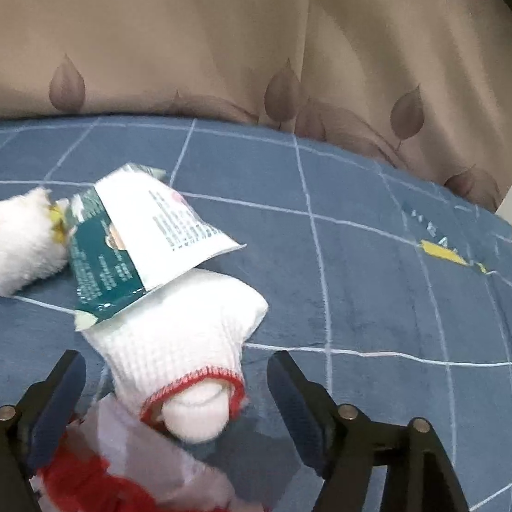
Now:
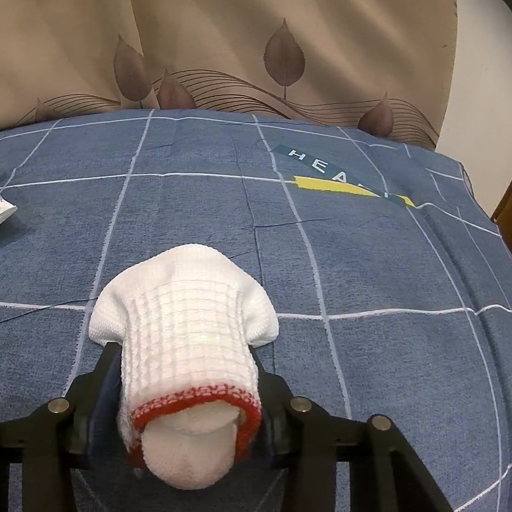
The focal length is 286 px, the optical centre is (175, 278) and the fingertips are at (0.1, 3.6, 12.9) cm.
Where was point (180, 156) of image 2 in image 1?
[343, 203]
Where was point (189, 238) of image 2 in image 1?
[377, 295]
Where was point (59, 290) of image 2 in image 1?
[295, 332]
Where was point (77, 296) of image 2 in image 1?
[315, 339]
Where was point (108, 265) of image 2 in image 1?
[332, 311]
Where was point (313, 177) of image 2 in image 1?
[430, 242]
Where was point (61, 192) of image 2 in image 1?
[250, 219]
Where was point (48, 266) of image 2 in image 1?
[276, 305]
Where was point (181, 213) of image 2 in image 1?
[365, 268]
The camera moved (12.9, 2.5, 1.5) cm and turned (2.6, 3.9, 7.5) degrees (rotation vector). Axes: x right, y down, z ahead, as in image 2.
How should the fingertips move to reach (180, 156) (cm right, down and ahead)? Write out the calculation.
Same point in image 1: (343, 203)
Lens distortion: too large to triangulate
Depth ≈ 23.2 cm
Right of the camera ≈ 0.5 cm
Down from the camera ≈ -10.5 cm
From the fingertips = (right, down, depth) - fingertips = (0.5, -10.5, 23.2) - (0.1, 3.6, 12.9) = (0.4, -14.1, 10.3) cm
Between the fingers? no
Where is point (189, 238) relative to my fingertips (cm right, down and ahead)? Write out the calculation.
Same point in image 1: (377, 295)
Lens distortion: too large to triangulate
Depth ≈ 16.8 cm
Right of the camera = (x - centre x) × depth / focal length = (189 - 175) × 16.8 / 286 = 0.8 cm
Down from the camera = (y - centre y) × depth / focal length = (238 - 278) × 16.8 / 286 = -2.3 cm
From the fingertips = (right, down, depth) - fingertips = (0.8, -2.3, 16.8) - (0.1, 3.6, 12.9) = (0.7, -5.9, 3.9) cm
Between the fingers? no
